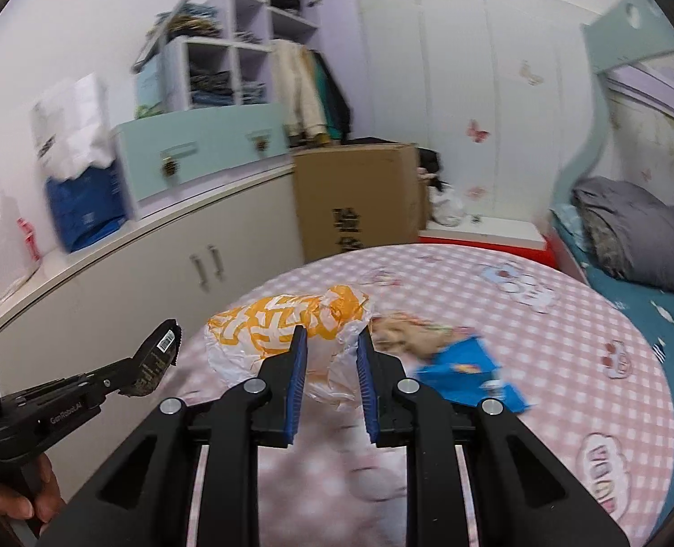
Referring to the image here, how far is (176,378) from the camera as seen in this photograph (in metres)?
0.241

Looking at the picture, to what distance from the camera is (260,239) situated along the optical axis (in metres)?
0.992

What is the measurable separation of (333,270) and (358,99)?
4.520 ft

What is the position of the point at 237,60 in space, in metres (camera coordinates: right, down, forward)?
(-0.391, -0.840, 0.805)

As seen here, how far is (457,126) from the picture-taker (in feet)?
4.185

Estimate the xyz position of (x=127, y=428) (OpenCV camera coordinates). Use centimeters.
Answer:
(-59.6, 45.6, 53.1)

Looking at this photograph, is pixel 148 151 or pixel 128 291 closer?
pixel 128 291

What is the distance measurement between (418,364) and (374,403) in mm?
186

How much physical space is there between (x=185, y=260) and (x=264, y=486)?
70.8cm

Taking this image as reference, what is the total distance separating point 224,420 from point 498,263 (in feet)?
1.404

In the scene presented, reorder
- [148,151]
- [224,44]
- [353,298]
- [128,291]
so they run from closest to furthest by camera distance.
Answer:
1. [353,298]
2. [128,291]
3. [148,151]
4. [224,44]

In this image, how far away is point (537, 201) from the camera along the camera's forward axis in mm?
1256

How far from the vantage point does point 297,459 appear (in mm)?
169

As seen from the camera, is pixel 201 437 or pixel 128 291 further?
pixel 128 291

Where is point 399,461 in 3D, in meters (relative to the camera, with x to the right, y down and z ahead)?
(0.044, 0.134, 0.161)

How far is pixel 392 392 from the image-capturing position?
78 millimetres

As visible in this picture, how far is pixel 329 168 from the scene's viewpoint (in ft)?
3.261

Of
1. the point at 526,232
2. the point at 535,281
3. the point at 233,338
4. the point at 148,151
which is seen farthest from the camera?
the point at 526,232

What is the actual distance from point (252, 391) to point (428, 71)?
5.488 ft

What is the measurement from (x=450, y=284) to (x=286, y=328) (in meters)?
0.279

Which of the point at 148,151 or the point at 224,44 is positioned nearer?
the point at 148,151

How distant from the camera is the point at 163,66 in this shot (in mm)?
573

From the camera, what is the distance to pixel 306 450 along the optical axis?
176mm
